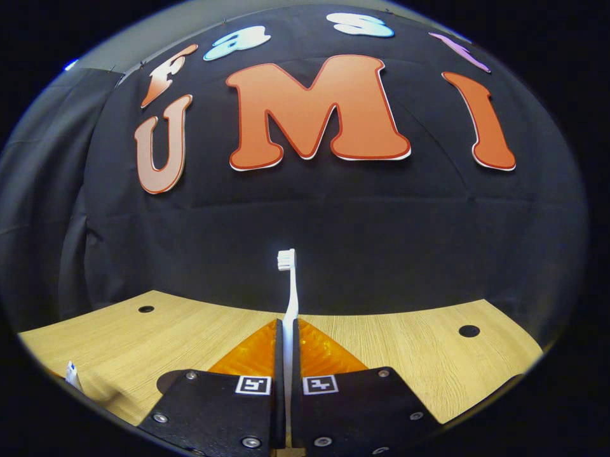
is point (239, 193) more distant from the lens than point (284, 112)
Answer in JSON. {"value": true}
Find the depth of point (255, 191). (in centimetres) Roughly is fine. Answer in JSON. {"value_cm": 41}
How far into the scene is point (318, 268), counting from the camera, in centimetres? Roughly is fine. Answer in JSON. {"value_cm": 43}
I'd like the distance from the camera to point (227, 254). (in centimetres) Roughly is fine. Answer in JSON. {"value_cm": 47}
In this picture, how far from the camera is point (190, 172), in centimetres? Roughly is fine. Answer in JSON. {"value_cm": 43}
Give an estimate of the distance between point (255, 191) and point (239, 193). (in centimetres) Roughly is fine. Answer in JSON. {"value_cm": 4}
